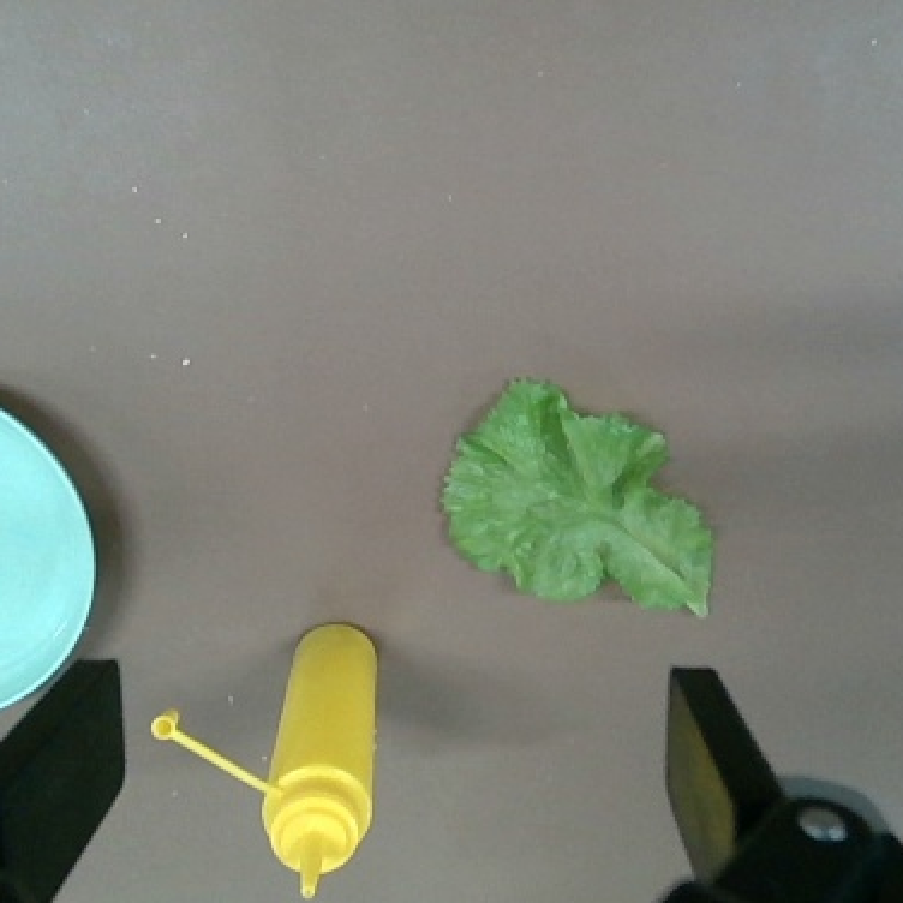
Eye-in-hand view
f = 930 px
In comparison with the leaf, is the yellow squeeze bottle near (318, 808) positioned left or right in the photo? left
In the photo, compared with the yellow squeeze bottle, is the leaf down or up? up
Would the gripper fingertips overshoot the yellow squeeze bottle given a forward move of 32 centimeters? Answer yes or no. yes
